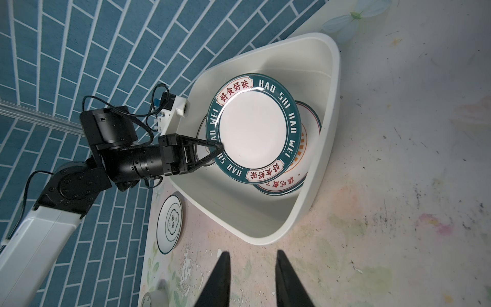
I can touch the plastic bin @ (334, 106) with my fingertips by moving 11.1 centimeters right, 4.6 centimeters up and 16.5 centimeters forward.
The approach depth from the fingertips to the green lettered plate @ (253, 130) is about 24.2 centimeters.
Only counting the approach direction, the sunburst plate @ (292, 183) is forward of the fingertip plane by 19.6 centimeters.
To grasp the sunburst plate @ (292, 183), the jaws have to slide right.
